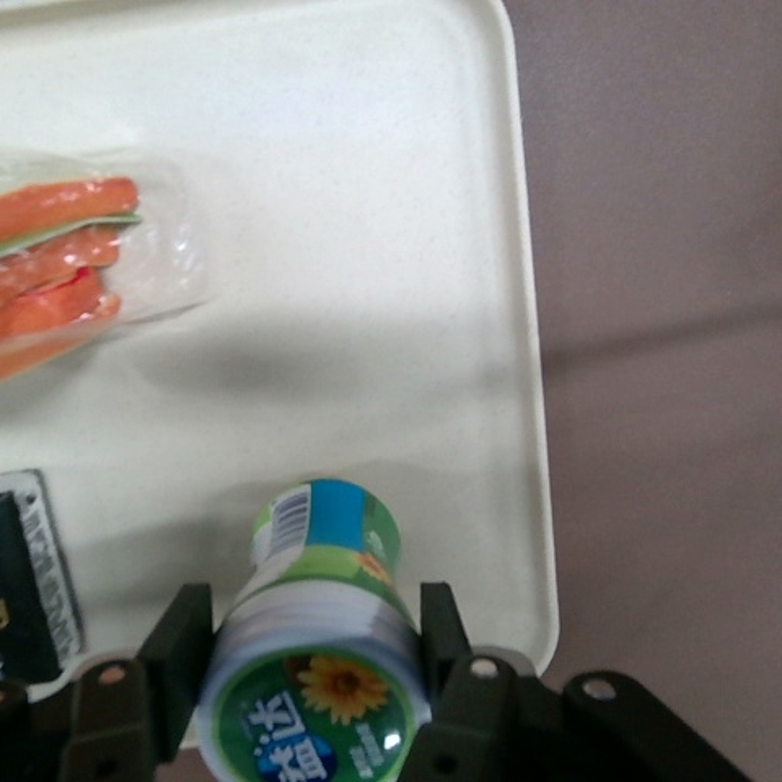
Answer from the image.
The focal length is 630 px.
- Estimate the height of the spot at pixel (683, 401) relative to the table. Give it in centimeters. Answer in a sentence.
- The spot at pixel (683, 401) is 0.0 centimetres above the table.
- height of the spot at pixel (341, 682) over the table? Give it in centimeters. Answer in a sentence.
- Relative to the table, the height of the spot at pixel (341, 682) is 10.2 centimetres.
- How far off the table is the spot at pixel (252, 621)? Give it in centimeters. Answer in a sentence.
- The spot at pixel (252, 621) is 9.4 centimetres above the table.
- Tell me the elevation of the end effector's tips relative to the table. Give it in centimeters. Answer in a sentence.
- The fingertips are 8.3 centimetres off the table.
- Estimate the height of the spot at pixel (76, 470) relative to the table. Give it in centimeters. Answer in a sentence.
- Measured up from the table, the spot at pixel (76, 470) is at 0.0 centimetres.
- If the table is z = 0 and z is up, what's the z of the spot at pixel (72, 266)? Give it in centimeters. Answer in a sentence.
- Relative to the table, the height of the spot at pixel (72, 266) is 2.6 centimetres.
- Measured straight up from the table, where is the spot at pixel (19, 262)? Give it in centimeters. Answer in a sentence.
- Measured up from the table, the spot at pixel (19, 262) is at 4.8 centimetres.
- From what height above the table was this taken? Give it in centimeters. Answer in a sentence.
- The camera is 22.1 centimetres above the table.
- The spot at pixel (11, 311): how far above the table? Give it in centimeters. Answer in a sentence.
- Measured up from the table, the spot at pixel (11, 311) is at 5.0 centimetres.
